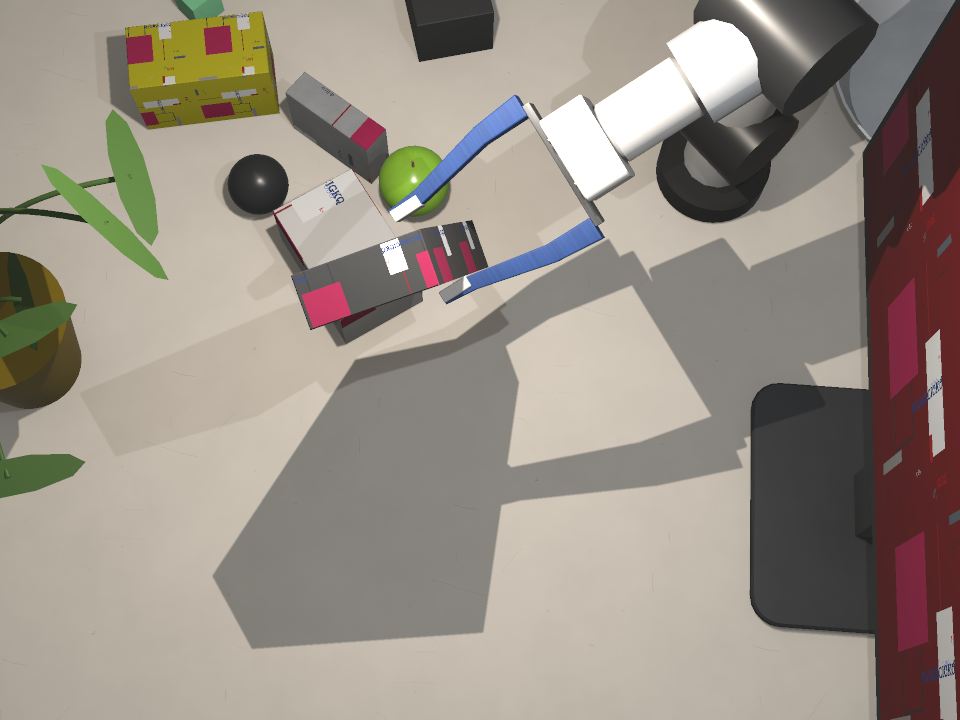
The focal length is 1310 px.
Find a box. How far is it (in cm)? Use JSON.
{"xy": [337, 127], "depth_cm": 120.5}
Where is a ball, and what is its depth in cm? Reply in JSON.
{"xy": [258, 184], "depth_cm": 120.3}
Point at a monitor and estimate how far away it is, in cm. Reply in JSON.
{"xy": [910, 424], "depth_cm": 98.7}
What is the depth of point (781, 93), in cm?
82.9
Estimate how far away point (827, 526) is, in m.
1.151
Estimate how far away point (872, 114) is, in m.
1.290
